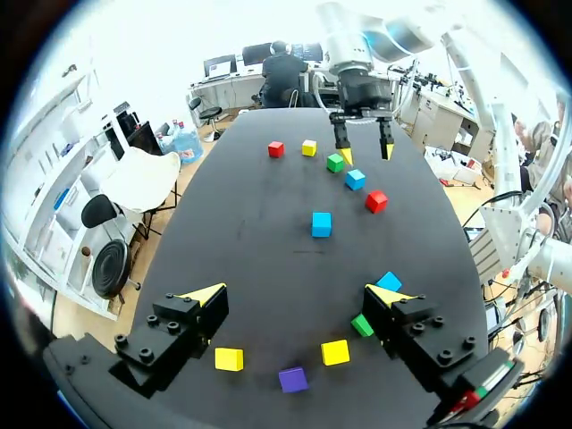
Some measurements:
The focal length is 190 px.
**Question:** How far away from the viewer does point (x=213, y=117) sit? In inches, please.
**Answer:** 75.8 inches

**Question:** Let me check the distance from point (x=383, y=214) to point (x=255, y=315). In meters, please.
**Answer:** 0.301 meters

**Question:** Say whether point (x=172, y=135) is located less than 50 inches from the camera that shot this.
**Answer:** no

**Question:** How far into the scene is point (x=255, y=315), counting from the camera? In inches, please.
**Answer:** 9.7 inches

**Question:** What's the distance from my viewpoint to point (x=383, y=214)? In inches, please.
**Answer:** 13.8 inches

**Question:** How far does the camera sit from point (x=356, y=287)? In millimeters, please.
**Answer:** 266 millimeters

